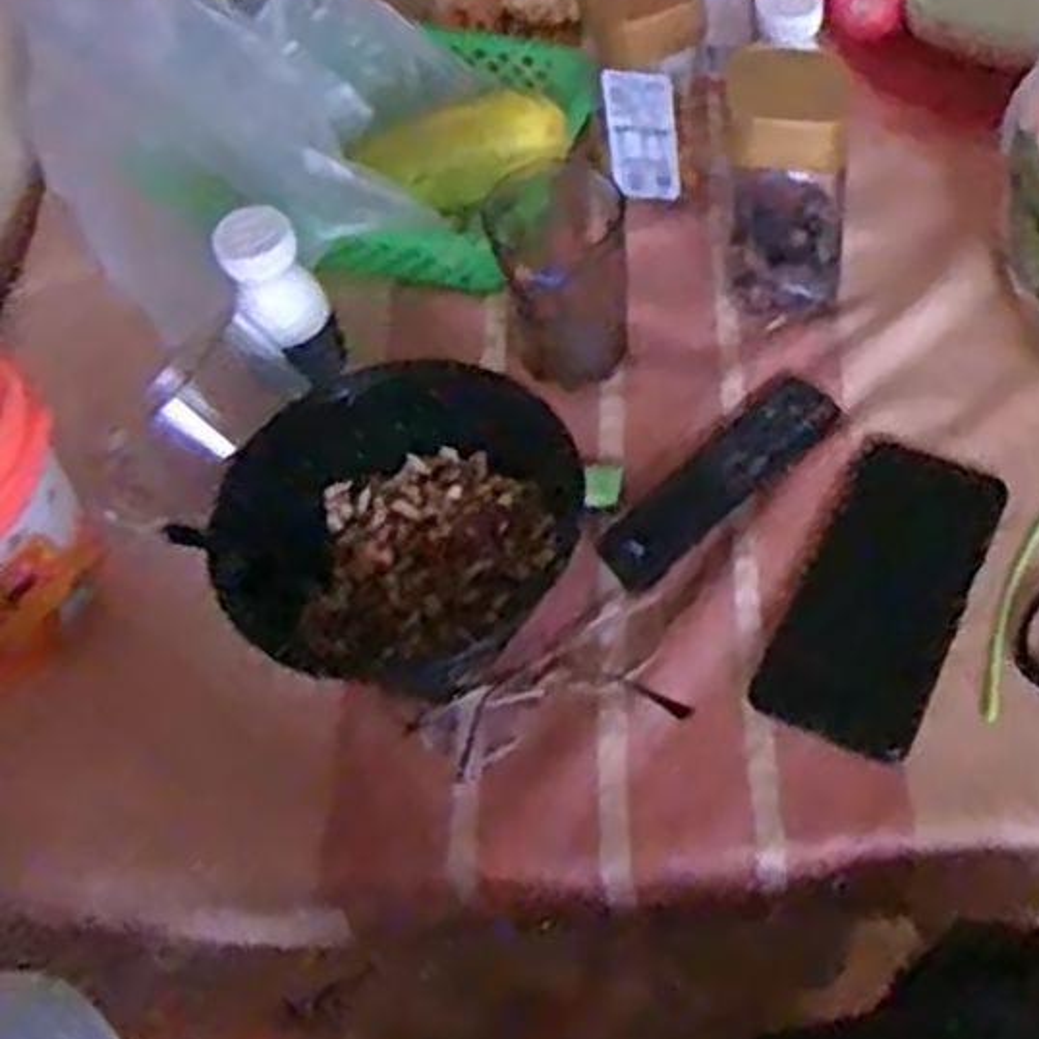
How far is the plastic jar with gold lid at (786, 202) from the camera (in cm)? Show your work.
Edges: (784, 47), (784, 323)
Physical size across the view ≈ 15.2 cm
Apparent size = 323 − 47 = 276 px
Focal length ≈ 1370 px
Distance = focal length × physical size ÷ apparent size = 1370 × 15.2 ÷ 276 = 75.4 cm
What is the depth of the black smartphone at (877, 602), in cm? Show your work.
Edges: (945, 458), (826, 741)
Physical size across the view ≈ 15.0 cm
Apparent size = √((945 − 826)² + (741 − 458)²) = 307 px
Distance = focal length × physical size ÷ apparent size = 1370 × 15.0 ÷ 307 = 66.9 cm
